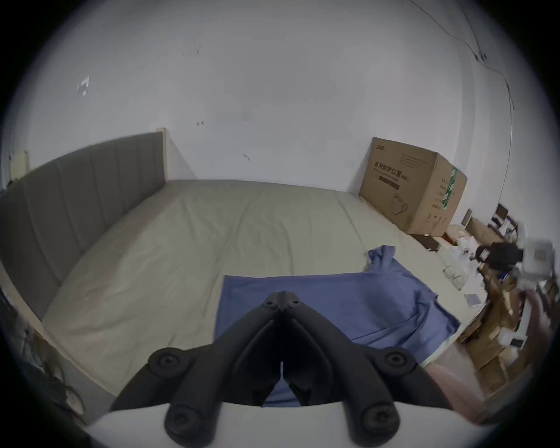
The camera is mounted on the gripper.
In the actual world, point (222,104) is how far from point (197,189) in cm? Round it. 57 cm
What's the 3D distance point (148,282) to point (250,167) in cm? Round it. About 95 cm, straight-line.
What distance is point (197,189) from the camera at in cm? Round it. Somewhere near 88 cm.
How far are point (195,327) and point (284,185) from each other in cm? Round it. The distance is about 102 cm.
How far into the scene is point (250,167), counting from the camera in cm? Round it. Roughly 108 cm from the viewpoint.
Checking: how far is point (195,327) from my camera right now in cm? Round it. About 26 cm from the camera.
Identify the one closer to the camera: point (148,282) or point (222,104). It's point (148,282).
